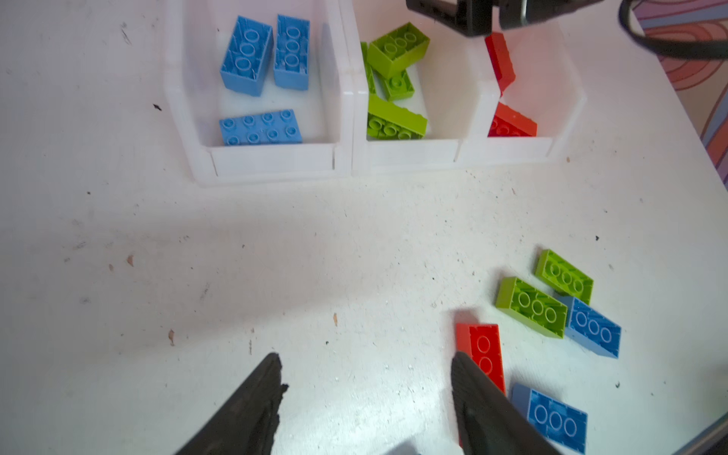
the depth at the spot at (486, 69)?
~22.7 cm
Tell me if the spot at (319, 237) is beyond 10 cm from the camera.
yes
Which of the two, the spot at (272, 367) or the spot at (637, 407), is further from the camera?
the spot at (637, 407)
